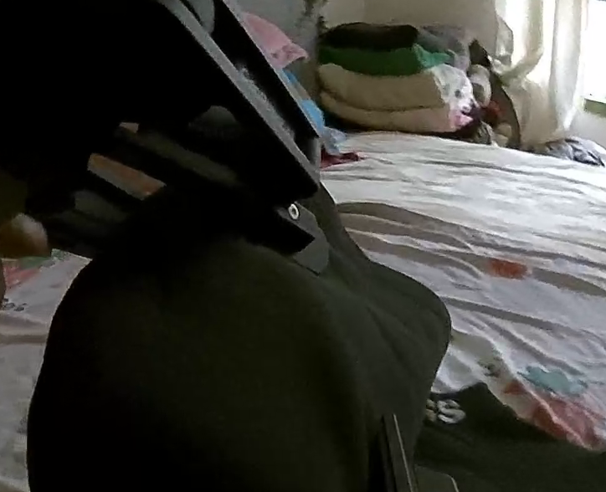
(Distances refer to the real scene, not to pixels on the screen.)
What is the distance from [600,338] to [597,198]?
0.767 meters

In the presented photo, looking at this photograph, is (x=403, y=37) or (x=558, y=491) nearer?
(x=558, y=491)

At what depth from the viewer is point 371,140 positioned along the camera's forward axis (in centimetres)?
156.4

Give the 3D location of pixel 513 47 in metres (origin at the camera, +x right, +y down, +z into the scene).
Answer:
(1.047, -1.046, 2.338)

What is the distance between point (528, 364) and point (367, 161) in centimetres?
87.2

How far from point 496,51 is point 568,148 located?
2.134 ft

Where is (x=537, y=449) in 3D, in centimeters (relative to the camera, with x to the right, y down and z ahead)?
(14.4, 12.3, 27.3)

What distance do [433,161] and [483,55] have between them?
1.406 m

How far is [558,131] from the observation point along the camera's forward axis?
220.3 centimetres

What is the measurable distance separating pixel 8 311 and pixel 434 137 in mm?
1526

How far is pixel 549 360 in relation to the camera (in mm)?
379

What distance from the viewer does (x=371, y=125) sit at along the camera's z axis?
5.904 ft

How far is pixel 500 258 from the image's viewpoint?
0.595 m

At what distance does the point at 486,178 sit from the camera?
44.31 inches

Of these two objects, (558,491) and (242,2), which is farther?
(242,2)

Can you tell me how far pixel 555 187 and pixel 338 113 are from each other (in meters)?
0.931

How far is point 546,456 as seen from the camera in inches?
10.44

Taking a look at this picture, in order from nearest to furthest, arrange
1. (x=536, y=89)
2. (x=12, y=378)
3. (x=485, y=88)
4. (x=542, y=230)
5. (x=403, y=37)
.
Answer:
(x=12, y=378)
(x=542, y=230)
(x=403, y=37)
(x=485, y=88)
(x=536, y=89)

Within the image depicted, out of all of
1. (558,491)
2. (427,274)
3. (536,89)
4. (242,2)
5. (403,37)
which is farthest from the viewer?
(536,89)

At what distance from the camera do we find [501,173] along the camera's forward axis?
1176 mm

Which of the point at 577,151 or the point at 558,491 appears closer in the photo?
the point at 558,491

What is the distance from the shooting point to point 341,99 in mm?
1816

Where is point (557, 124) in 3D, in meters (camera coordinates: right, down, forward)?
(1.194, -0.611, 2.196)
